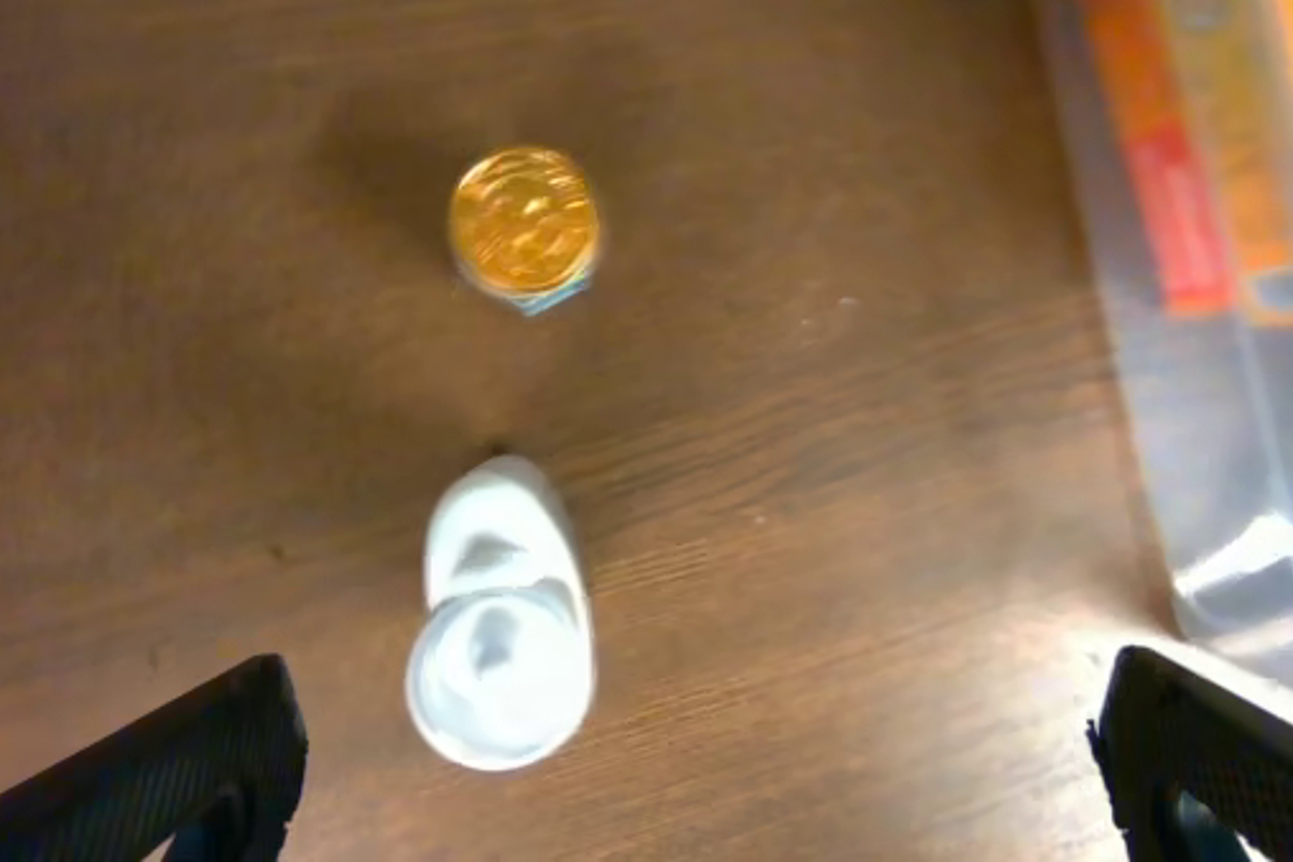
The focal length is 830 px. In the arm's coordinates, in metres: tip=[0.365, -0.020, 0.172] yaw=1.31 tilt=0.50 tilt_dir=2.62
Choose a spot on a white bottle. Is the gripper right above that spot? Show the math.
White bottle: at (498, 672)
Where the gripper would land: (627, 519)
Error right in the image ≈ -0.028 m
Error up in the image ≈ -0.009 m
Image right, in the arm's axes = (cos(yaw), sin(yaw)) = (cos(1.31), sin(1.31)) = (0.258, 0.966)
Image up, in the arm's axes = (-sin(yaw), cos(yaw)) = (-0.966, 0.258)
Move = error right × image right + error up × image up = -0.028 × (0.258, 0.966) + (-0.009) × (-0.966, 0.258) = (0.001, -0.029) m
Goal = tip + move = (0.365, -0.020) + (0.001, -0.029) = (0.366, -0.049) m
Length of the move = √(0.001² + (-0.029)²) = 0.029 m
Lined up (within 0.02 m)? 0.029 ≥ 0.02, so no
